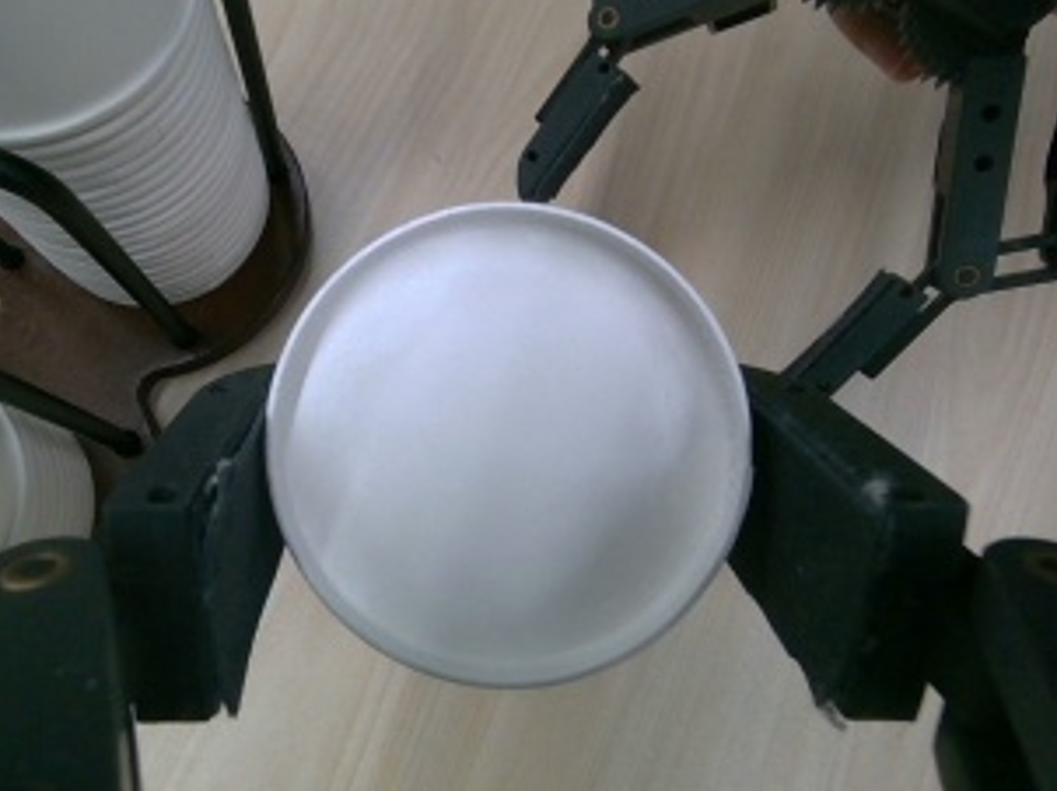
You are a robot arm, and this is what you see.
[INFO] gripper opening for the white paper cup at (512, 432): 5.5 centimetres.
[INFO] the white paper cup at (512, 432) camera depth: 8.8 centimetres.
